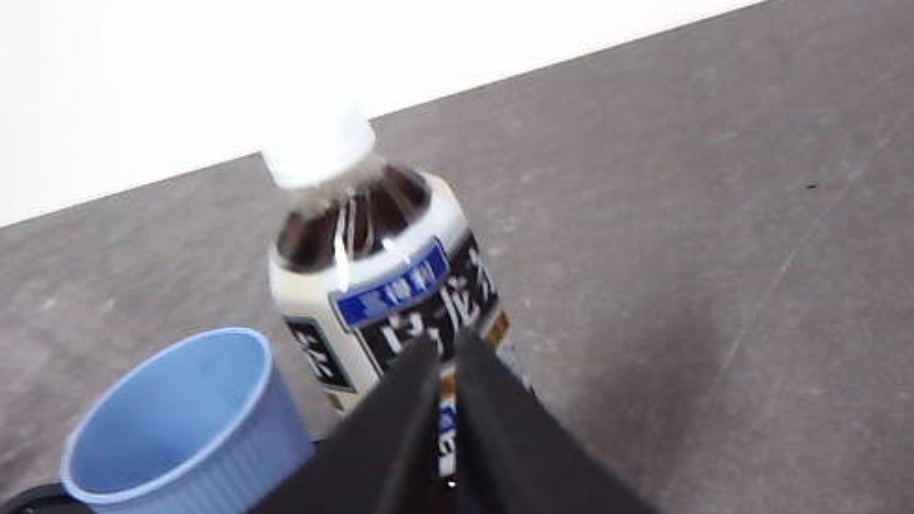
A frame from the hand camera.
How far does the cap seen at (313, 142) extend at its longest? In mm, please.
approximately 30 mm

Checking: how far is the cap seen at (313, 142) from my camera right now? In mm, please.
approximately 225 mm

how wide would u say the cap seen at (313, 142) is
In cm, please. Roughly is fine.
approximately 2 cm

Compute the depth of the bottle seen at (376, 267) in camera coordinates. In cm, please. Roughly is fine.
approximately 22 cm

